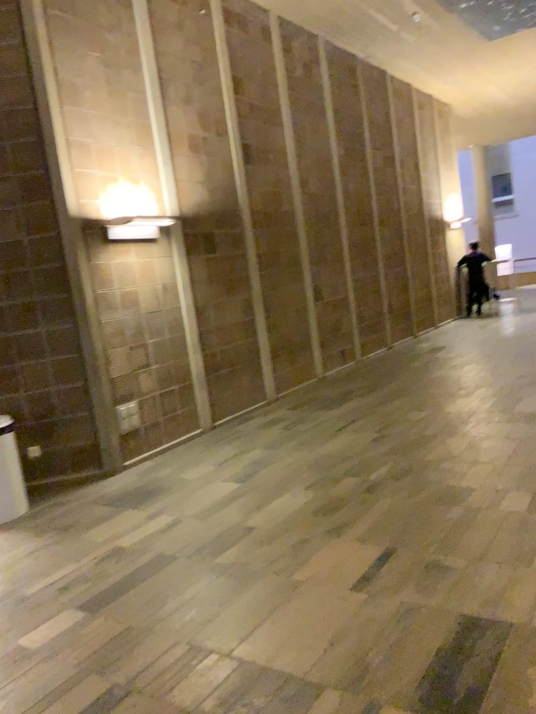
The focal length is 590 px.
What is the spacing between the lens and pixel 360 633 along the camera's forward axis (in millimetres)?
2385

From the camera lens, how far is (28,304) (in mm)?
4738

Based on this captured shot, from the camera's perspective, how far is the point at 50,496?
468 cm

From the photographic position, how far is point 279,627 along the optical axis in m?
2.50

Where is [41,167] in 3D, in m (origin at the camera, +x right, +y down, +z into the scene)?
(-1.80, -1.46, 4.74)

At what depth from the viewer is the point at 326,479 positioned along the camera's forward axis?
422 cm

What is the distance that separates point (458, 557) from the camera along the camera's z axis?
9.36 feet

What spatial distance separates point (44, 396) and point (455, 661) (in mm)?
3715

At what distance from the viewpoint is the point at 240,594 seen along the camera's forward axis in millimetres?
2820

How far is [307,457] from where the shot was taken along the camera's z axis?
15.7 ft

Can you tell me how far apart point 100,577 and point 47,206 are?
300cm

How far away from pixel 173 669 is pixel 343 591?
83cm

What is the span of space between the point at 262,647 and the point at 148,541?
139 centimetres

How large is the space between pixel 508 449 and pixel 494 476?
56 cm

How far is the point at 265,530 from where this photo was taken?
11.5ft

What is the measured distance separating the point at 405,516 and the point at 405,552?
43 centimetres

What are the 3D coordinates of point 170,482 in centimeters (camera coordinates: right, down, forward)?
(-75, 104, 461)

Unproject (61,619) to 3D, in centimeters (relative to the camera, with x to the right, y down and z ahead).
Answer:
(-98, 128, 282)
